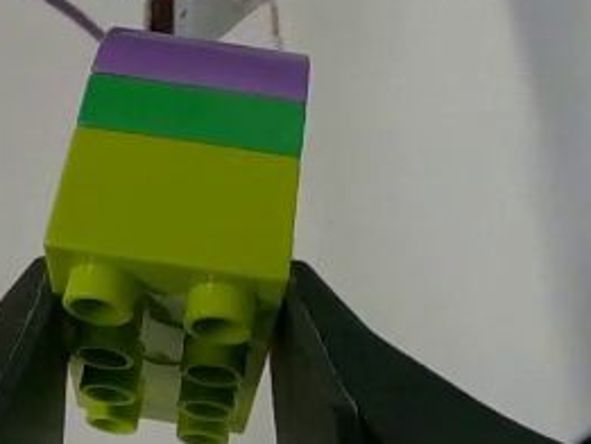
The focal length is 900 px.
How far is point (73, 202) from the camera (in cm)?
11.7
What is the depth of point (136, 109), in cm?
12.6
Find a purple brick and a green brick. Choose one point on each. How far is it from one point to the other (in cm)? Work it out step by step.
Purple brick: pixel (136, 55), depth ~ 13.2 cm
Green brick: pixel (198, 114), depth ~ 12.6 cm
Gap in the image plane ~ 1.3 cm
Depth gap = 13.2 - 12.6 = 0.6 cm
Distance = sqrt(gap in the image plane**2 + depth gap**2) = sqrt(1.3**2 + 0.6**2) = 1.4 cm
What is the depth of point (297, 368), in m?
0.113
